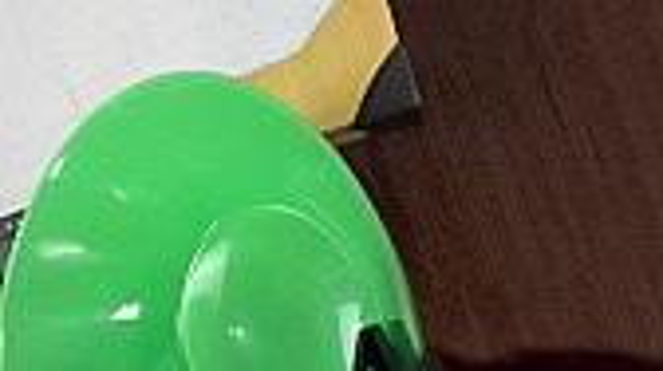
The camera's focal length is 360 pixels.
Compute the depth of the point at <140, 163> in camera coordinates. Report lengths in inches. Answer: About 6.7in.
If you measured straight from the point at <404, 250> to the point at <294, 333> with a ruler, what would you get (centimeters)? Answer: About 86.5cm apart.
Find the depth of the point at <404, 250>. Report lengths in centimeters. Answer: Its depth is about 100.2cm.
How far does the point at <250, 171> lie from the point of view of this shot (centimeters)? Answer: It's about 16.7cm away.
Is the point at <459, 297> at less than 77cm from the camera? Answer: No.
